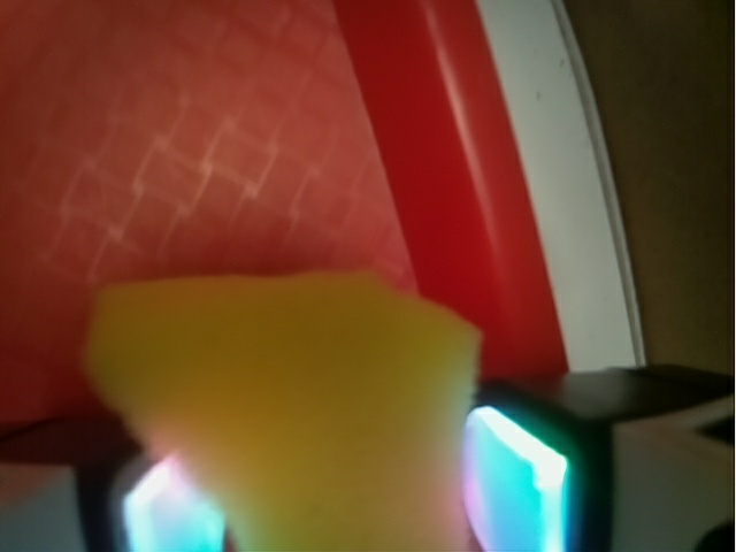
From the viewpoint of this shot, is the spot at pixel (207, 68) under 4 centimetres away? no
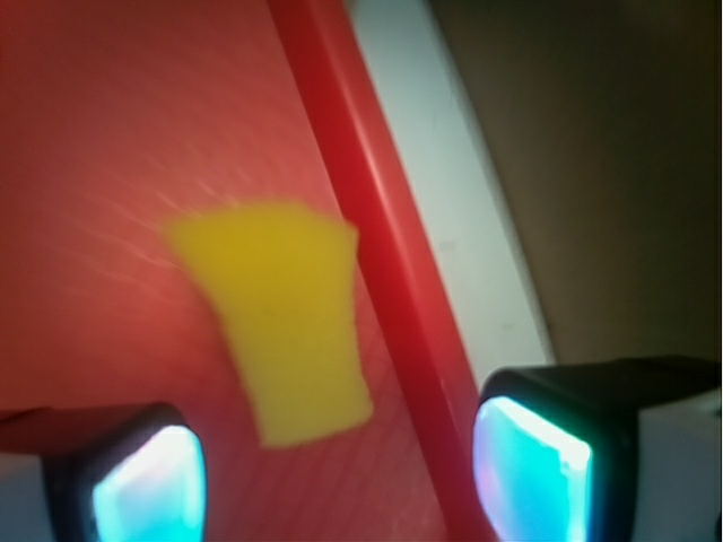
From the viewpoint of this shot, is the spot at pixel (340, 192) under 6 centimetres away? no
